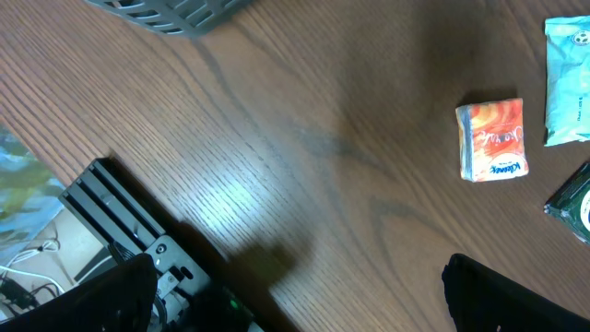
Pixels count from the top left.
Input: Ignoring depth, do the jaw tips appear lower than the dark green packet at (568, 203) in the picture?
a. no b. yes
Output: b
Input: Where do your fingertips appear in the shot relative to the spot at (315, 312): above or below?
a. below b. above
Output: b
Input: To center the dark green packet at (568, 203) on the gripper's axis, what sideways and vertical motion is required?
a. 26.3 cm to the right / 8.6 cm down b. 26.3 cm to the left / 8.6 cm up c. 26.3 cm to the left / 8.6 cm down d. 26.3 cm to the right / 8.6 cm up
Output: a
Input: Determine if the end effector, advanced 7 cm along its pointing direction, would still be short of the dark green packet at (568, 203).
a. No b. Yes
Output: b
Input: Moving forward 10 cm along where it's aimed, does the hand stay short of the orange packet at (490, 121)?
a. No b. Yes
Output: b
